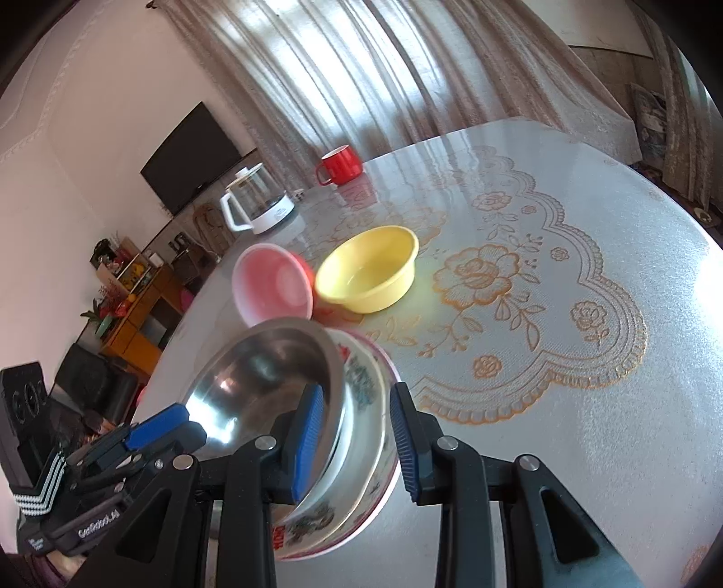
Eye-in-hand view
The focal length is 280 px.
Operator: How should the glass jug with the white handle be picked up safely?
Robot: Grip it firmly by its white handle and keep it upright, so the glass doesn't get knocked or dropped.
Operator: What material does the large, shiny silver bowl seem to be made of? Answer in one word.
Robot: Metal
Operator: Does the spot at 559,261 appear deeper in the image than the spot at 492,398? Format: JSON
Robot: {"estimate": true}
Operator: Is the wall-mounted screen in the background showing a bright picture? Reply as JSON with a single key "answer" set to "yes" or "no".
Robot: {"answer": "no"}
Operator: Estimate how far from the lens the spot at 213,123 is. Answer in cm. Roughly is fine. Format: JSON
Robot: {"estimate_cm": 150}
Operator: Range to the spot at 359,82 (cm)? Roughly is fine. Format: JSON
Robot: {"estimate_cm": 124}
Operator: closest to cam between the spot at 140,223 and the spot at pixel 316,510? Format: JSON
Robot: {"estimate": "spot at pixel 316,510"}
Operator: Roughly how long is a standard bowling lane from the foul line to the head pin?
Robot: A standard bowling lane is about 18 metres (60 feet) from the foul line to the head pin.
